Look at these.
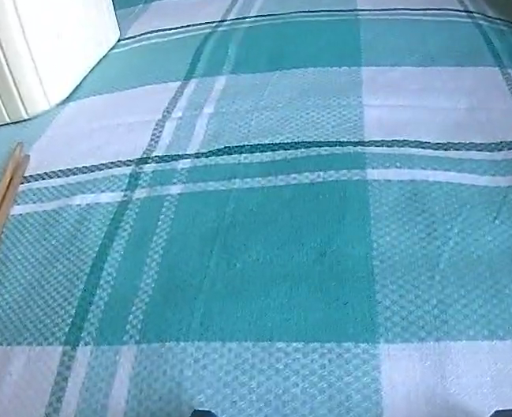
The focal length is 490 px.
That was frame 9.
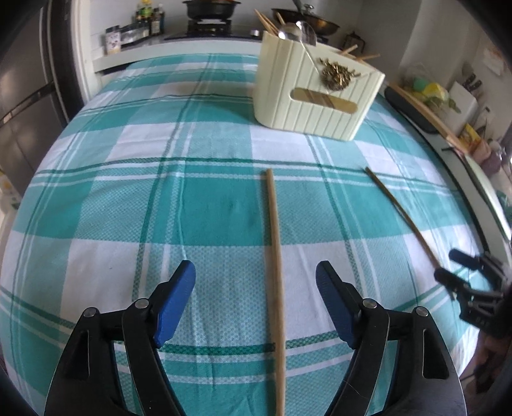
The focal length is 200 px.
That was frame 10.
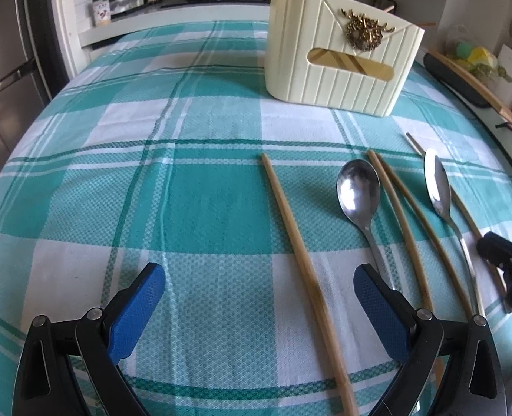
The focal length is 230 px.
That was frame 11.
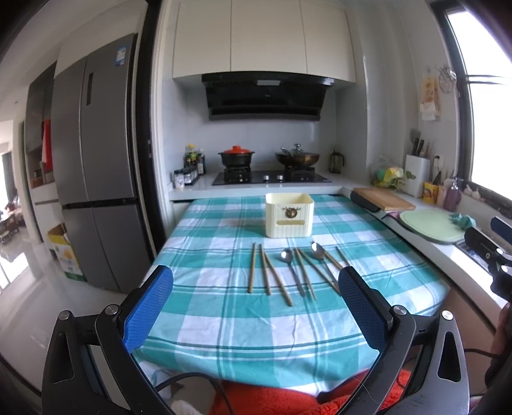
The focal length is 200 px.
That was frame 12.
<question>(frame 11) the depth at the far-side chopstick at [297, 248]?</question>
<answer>about 13.0 centimeters</answer>
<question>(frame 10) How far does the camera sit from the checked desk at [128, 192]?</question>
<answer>about 16.3 centimeters</answer>
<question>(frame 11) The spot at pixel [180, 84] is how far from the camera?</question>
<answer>about 23.9 centimeters</answer>
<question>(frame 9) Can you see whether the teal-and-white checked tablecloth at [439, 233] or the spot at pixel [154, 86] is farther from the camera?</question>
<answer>the spot at pixel [154, 86]</answer>
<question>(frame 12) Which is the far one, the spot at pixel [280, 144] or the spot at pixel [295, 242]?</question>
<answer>the spot at pixel [280, 144]</answer>
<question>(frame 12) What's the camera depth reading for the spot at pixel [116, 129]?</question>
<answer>about 84.9 centimeters</answer>
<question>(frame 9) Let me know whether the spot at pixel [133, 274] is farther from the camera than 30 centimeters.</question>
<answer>no</answer>
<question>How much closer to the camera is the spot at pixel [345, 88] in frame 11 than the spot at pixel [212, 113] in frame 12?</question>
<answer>115.7 centimeters</answer>
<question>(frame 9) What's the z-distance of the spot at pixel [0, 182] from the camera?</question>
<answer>about 22.5 centimeters</answer>
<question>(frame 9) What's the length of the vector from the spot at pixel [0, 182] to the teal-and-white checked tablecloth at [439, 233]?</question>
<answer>about 20.7 centimeters</answer>
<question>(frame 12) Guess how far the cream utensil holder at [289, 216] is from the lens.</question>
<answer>about 64.7 centimeters</answer>
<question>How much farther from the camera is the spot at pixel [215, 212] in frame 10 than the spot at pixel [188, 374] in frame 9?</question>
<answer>3.4 centimeters</answer>
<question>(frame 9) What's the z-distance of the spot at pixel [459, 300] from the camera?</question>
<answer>about 13.5 centimeters</answer>
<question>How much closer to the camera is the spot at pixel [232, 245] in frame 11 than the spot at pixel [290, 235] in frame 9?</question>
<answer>3.5 centimeters</answer>
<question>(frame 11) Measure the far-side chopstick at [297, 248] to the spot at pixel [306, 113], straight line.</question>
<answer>about 15.0 centimeters</answer>
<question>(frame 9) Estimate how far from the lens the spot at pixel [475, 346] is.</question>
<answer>about 12.3 centimeters</answer>
